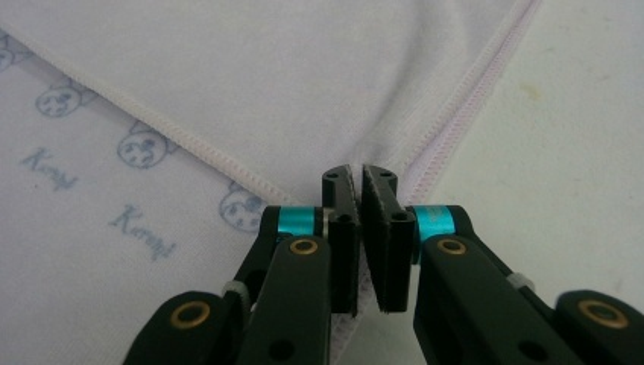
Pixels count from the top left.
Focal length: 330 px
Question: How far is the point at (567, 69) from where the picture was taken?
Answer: 15.2cm

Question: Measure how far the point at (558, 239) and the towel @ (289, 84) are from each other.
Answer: 12.2cm

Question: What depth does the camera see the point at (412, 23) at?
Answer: 17.1cm

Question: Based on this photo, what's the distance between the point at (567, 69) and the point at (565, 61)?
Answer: 0.5cm

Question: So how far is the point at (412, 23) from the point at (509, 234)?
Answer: 11.8cm

